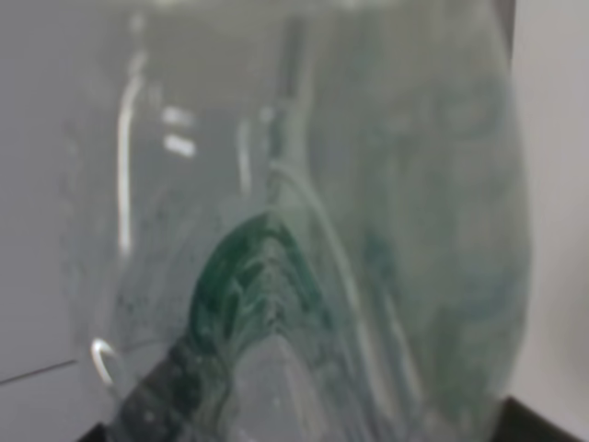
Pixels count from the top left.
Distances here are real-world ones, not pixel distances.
Question: Measure the point at column 565, row 343 to the point at column 572, row 284, straight line.
Answer: About 0.039 meters.

Question: What is the distance between the camera and the point at column 572, row 284?
Answer: It's about 0.322 meters away.

Question: If I'm looking through this camera, how far away is the point at column 565, row 343?
Answer: The camera is 0.337 meters from the point at column 565, row 343.

